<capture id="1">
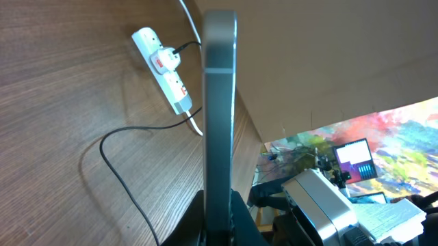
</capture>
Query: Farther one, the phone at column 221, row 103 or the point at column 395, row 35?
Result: point at column 395, row 35
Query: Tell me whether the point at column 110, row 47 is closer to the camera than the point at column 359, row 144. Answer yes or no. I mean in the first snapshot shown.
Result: Yes.
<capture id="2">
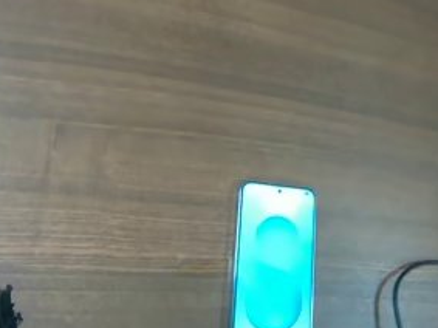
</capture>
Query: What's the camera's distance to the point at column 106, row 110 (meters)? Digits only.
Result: 0.393
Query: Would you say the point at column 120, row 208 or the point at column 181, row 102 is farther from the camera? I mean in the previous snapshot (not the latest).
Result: point at column 181, row 102
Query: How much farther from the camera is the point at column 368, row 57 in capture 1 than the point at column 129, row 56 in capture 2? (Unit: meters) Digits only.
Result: 0.291
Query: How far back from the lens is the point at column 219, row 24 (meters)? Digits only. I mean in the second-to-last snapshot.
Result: 0.053
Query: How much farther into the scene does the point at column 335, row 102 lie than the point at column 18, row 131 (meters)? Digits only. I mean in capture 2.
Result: 0.096
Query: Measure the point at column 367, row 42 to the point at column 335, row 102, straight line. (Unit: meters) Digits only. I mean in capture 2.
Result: 0.081
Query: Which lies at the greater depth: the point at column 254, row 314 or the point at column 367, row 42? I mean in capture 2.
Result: point at column 367, row 42
